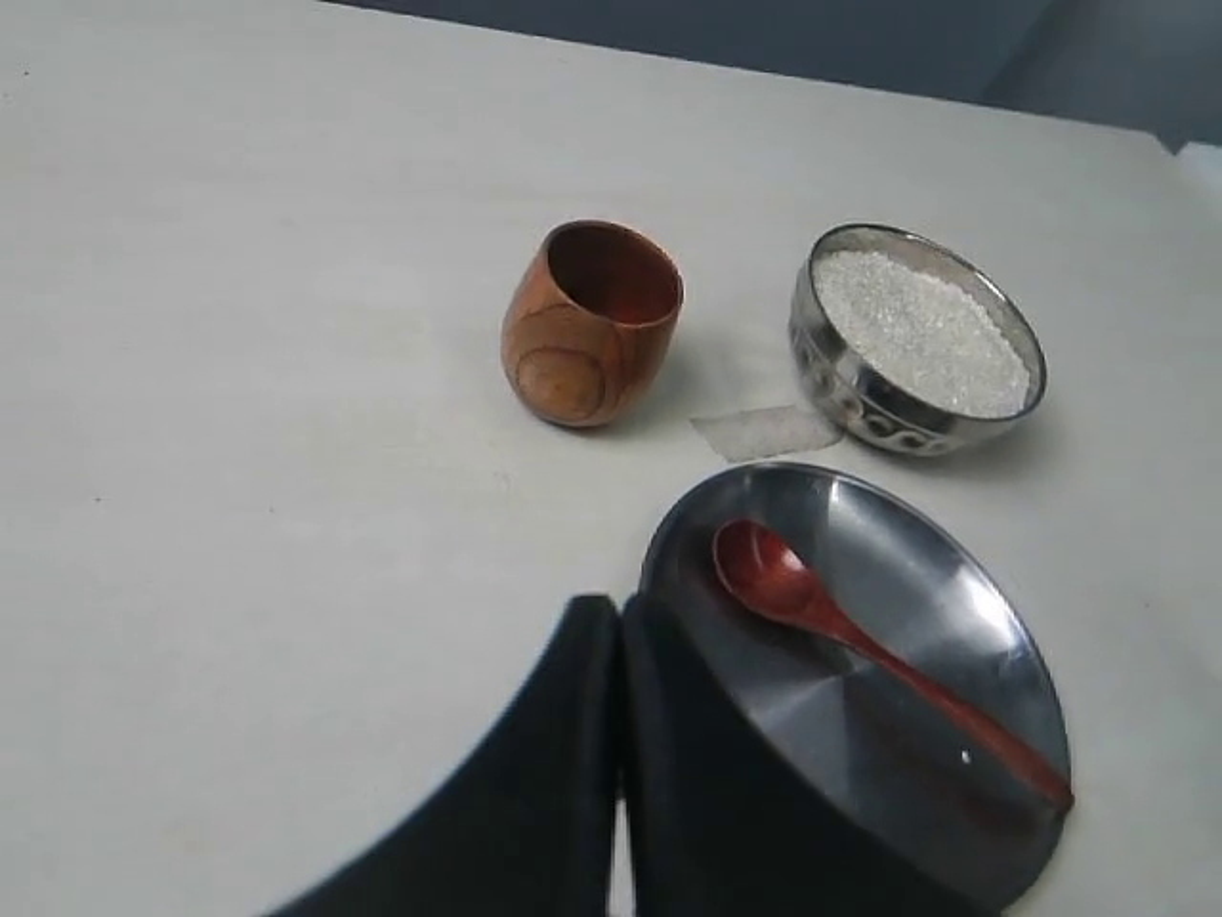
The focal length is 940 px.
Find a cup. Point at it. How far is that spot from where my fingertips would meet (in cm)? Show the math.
Where the fingertips would meet: pixel (620, 666), depth ≈ 12.0 cm
Cup: pixel (608, 297), depth ≈ 44.9 cm
Forward = object depth - fingertip depth = 44.9 - 12.0 = 32.9 cm
Right of the fingertips ≈ -0.1 cm
Down from the fingertips ≈ -8.9 cm
Distance = √(forward² + right² + down²) = √(32.9² + (-0.1)² + (-8.9)²) = 34.1 cm
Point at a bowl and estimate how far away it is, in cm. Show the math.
Pixel: (863, 396)
Opposite edges: (797, 290), (1034, 409)
Size in the image = √((1034 - 797)² + (409 - 290)²) = 265 px
Actual size ≈ 13.2 cm
Depth = focal length · actual size / size in the image = 940 · 13.2 / 265 = 46.8 cm
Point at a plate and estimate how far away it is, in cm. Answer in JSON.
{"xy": [888, 763], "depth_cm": 38.9}
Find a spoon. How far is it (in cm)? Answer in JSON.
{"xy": [760, 572], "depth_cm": 41.7}
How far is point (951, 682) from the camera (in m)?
0.425
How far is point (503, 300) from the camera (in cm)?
48.2
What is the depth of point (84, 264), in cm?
40.6
